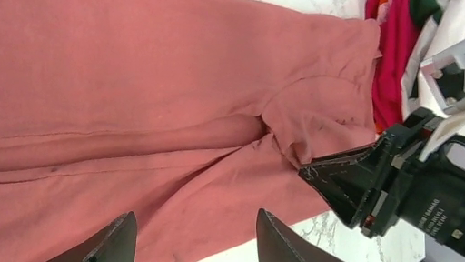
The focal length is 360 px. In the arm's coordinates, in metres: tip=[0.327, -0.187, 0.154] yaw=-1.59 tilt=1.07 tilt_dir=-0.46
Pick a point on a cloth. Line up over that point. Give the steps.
Cloth: at (83, 92)
Where the gripper would land: (77, 208)
Gap right in the image ≈ 0.001 m
Gap up in the image ≈ 0.085 m
Image right, in the arm's axes = (cos(yaw), sin(yaw)) = (cos(-1.59), sin(-1.59)) = (-0.019, -1.000)
Image up, in the arm's axes = (-sin(yaw), cos(yaw)) = (1.000, -0.019)
Move = gap right × image right + gap up × image up = 0.001 × (-0.019, -1.000) + 0.085 × (1.000, -0.019) = (0.085, -0.003) m
Goal = tip + move = (0.327, -0.187) + (0.085, -0.003) = (0.412, -0.190) m
Length of the move = √(0.085² + (-0.003)²) = 0.085 m
Lined up before moving (within 0.02 m)? 0.085 ≥ 0.02, so no
